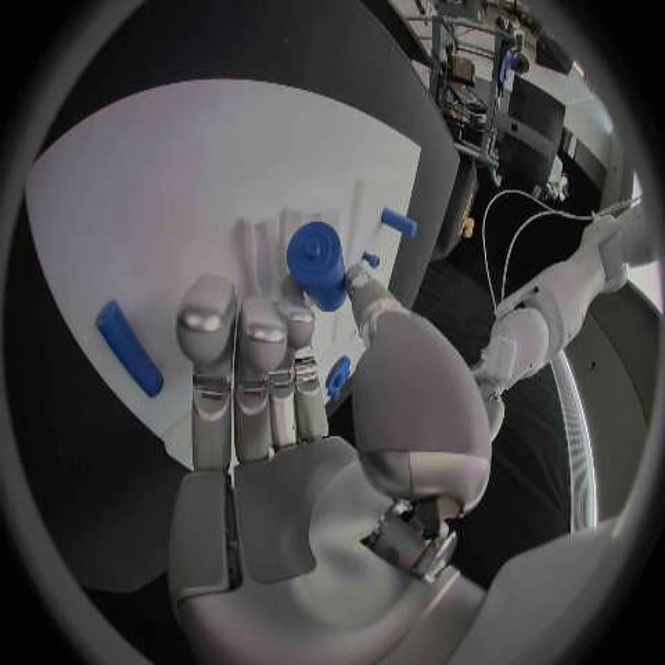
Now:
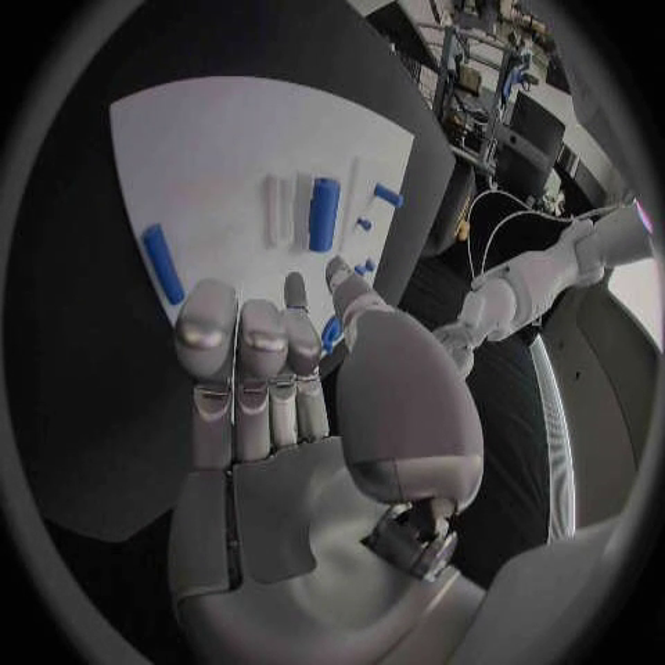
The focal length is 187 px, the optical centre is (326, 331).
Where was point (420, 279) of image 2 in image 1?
[428, 284]
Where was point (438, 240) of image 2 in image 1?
[444, 241]
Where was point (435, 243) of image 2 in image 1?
[442, 245]
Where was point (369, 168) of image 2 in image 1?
[374, 190]
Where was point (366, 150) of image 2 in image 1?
[368, 169]
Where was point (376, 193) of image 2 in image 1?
[383, 220]
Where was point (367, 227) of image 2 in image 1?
[375, 264]
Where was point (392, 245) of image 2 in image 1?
[402, 268]
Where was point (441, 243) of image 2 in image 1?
[447, 244]
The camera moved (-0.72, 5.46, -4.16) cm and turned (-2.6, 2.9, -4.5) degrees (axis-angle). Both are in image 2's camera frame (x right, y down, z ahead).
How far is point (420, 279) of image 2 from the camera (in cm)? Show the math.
Match in image 1: (428, 284)
Lens distortion: too large to triangulate
Depth ≈ 178.0 cm
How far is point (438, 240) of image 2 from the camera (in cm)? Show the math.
Match in image 1: (444, 241)
Lens distortion: too large to triangulate
Depth ≈ 122.0 cm
